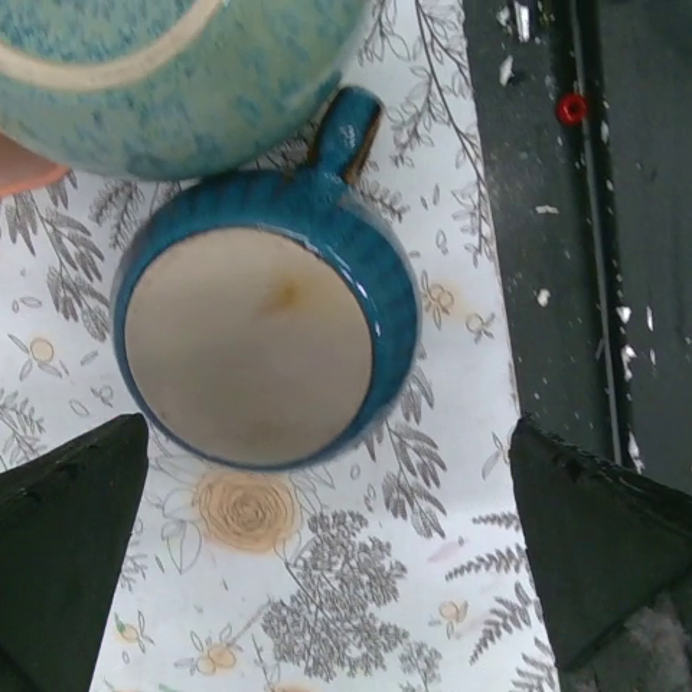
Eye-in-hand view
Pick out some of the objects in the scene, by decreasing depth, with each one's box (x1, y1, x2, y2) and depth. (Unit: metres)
1. small red ring: [555, 92, 588, 127]; 0.188 m
2. blue ceramic mug: [112, 88, 421, 470]; 0.150 m

